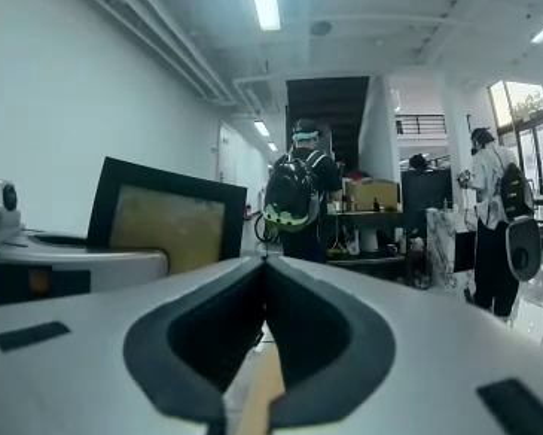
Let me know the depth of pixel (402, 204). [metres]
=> 2.66 metres.
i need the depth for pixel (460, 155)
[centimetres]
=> 225 centimetres.
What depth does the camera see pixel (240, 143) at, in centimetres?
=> 486 centimetres.
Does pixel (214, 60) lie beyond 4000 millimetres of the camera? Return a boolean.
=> False
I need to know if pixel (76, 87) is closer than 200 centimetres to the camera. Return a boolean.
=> True
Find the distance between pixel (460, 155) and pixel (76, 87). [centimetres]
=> 391 centimetres.
